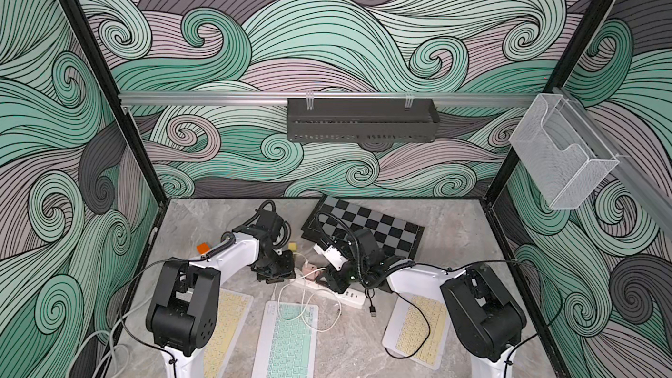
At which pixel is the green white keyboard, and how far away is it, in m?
(286, 364), 0.865 m
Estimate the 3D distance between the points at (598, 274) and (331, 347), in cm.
66.4
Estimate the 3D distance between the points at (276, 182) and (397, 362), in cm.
70.7
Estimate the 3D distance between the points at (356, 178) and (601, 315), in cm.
76.8
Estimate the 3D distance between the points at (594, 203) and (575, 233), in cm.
9.5
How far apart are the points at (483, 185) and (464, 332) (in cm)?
86.6
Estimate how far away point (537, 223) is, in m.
1.038
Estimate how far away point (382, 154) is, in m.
1.155
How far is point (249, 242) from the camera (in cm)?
70.4
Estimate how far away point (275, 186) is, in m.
1.239
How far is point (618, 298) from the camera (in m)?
0.770
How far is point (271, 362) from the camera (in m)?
0.866
